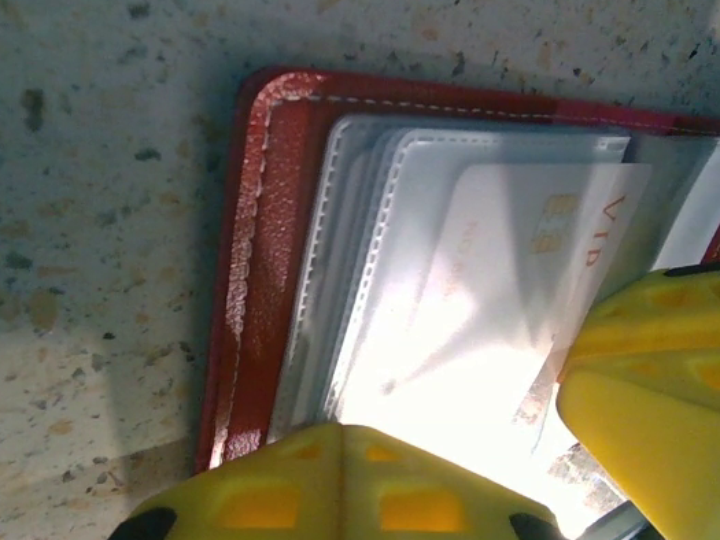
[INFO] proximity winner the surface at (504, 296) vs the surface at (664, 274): the surface at (504, 296)
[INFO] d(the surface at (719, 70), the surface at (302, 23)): 4 inches
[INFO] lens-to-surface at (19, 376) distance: 3 inches
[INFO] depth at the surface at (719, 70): 5 inches
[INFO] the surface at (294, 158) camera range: 3 inches
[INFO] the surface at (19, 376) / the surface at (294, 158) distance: 2 inches
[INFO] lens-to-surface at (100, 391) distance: 3 inches
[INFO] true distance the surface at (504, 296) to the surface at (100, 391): 3 inches
